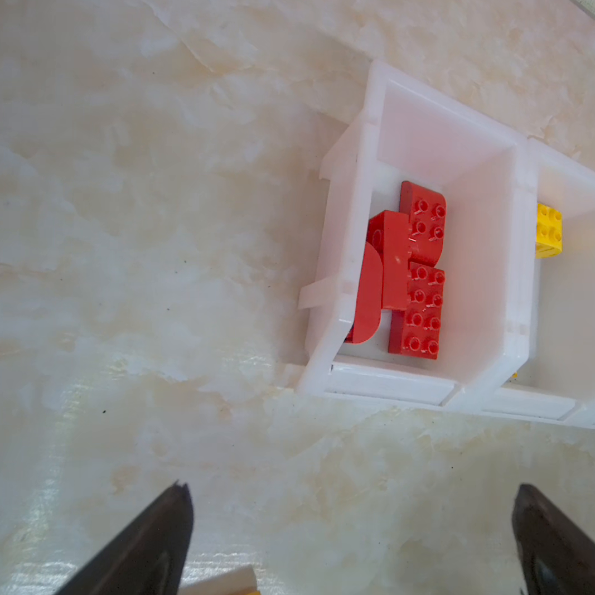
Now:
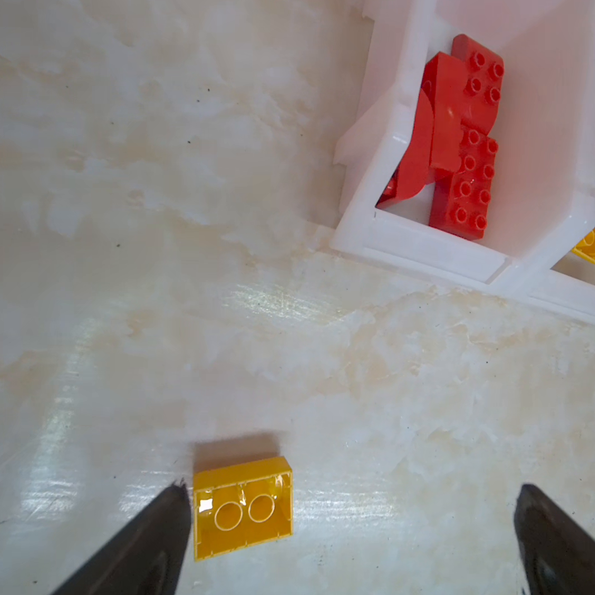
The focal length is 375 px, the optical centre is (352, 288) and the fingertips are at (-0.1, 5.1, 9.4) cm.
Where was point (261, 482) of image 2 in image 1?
out of view
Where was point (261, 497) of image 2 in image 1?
out of view
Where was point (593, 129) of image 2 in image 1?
[518, 275]
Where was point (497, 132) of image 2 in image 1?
[444, 263]
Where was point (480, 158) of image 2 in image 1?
[429, 289]
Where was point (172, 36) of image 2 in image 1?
[153, 222]
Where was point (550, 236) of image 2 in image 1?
[490, 368]
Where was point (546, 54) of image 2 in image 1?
[479, 199]
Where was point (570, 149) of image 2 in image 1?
[500, 294]
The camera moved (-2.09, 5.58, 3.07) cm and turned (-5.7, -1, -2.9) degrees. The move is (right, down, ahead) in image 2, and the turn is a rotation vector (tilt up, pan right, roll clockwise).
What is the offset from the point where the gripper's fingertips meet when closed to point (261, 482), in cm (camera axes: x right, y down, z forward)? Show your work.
In image 1: out of view, so can't triangulate
Estimated depth ≈ 19.0 cm
Right of the camera ≈ -4.6 cm
Down from the camera ≈ 9.2 cm
Offset = (right, down, depth) − fingertips = (-4.6, 9.2, 19.0) − (-0.1, 5.1, 9.4) = (-4.5, 4.1, 9.6) cm
Between the fingers? no
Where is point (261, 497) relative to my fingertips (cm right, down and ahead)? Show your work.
In image 1: out of view, so can't triangulate
Estimated depth ≈ 19.0 cm
Right of the camera ≈ -4.6 cm
Down from the camera ≈ 9.9 cm
Offset = (right, down, depth) − fingertips = (-4.6, 9.9, 19.0) − (-0.1, 5.1, 9.4) = (-4.5, 4.8, 9.6) cm
Between the fingers? no
